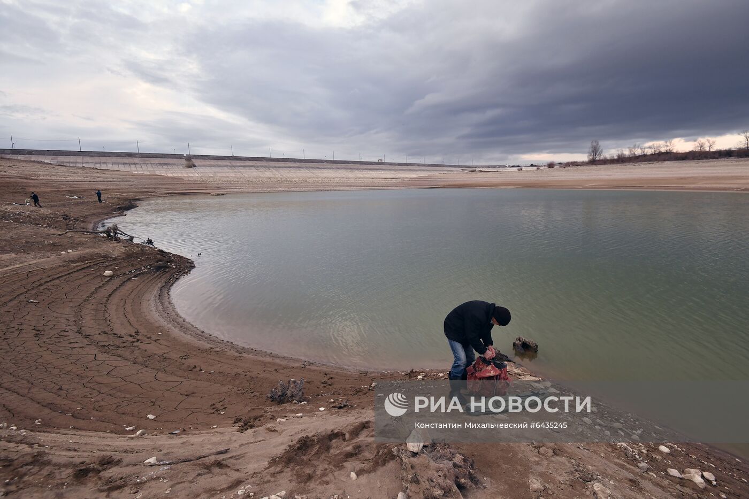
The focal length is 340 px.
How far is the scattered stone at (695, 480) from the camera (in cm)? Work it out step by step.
Opposite edges: (683, 473), (706, 486)
Real size: about 32.4 cm
Size in the image = sqrt((706 - 683)^2 + (486 - 473)^2) = 26 px
Depth = focal length * real size / size in the image = 340 * 32.4 / 26 = 423.7 cm
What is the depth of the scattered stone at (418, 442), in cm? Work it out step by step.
Opposite edges: (407, 449), (427, 432)
Real size: about 30.9 cm
Size in the image = sqrt((427 - 407)^2 + (449 - 432)^2) = 26 px
Depth = focal length * real size / size in the image = 340 * 30.9 / 26 = 404.1 cm
